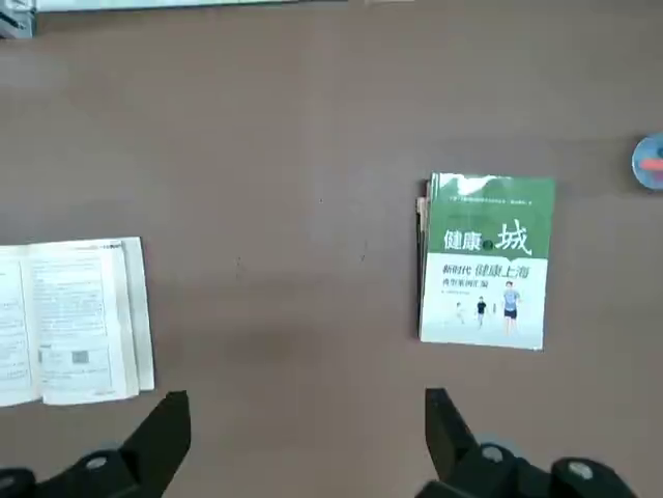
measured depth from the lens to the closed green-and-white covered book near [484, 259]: 565 millimeters
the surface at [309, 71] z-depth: 596 millimeters
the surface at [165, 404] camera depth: 127 millimeters
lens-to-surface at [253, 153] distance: 604 millimeters
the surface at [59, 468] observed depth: 637 millimeters
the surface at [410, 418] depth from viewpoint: 619 millimeters
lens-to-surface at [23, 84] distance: 606 millimeters
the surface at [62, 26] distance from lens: 600 millimeters
